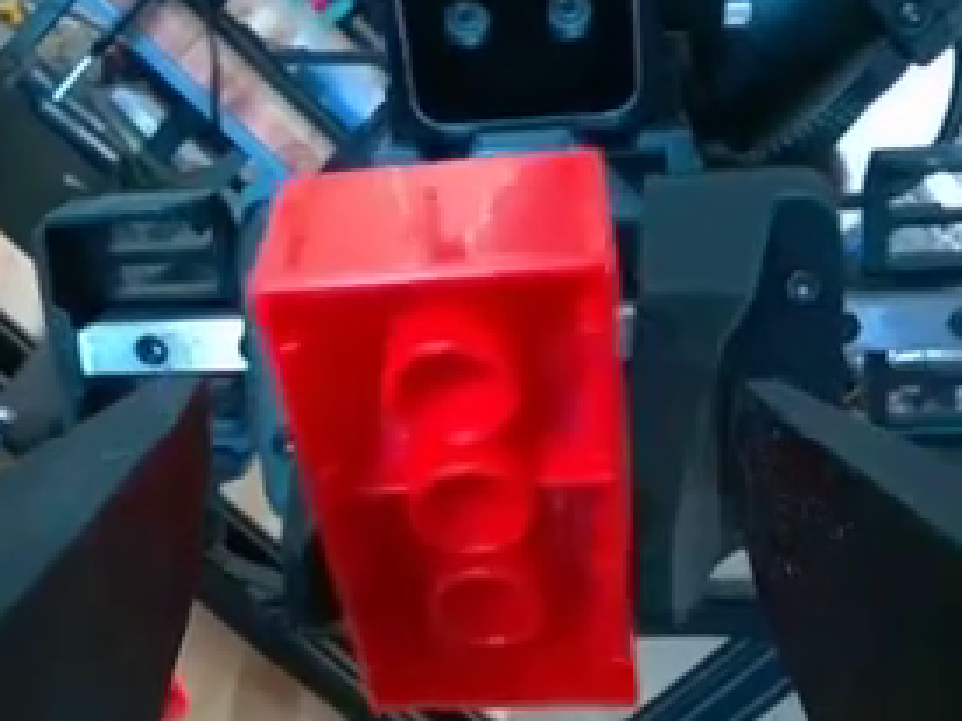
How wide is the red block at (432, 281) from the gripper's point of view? 3.3 centimeters
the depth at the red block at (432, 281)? 10.1 centimeters
